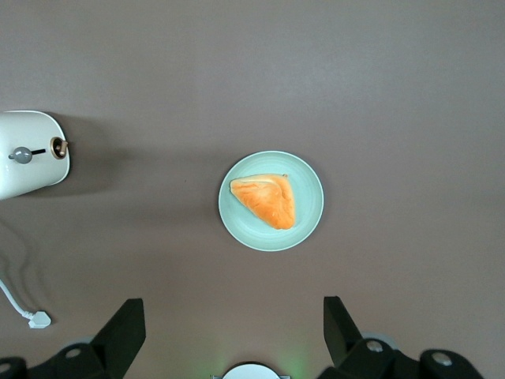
What is the current distance between the fingertips and the toaster? Round it. Answer: 43 cm
